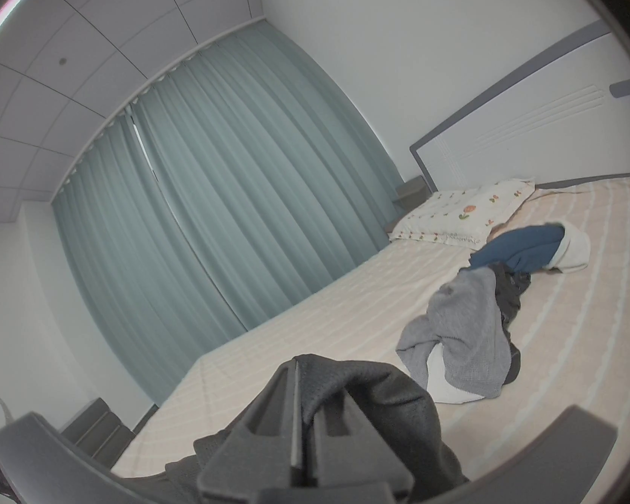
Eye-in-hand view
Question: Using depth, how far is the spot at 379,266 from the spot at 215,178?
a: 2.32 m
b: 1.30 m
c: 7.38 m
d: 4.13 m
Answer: b

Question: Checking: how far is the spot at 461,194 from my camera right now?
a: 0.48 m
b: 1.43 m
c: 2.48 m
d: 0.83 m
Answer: d

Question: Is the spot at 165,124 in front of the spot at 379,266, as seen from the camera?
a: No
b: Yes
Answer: a

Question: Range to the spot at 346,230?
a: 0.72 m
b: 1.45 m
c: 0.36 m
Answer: b

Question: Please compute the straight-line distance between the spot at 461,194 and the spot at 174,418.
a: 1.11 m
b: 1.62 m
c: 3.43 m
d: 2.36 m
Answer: b

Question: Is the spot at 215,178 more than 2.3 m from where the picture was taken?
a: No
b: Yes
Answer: a

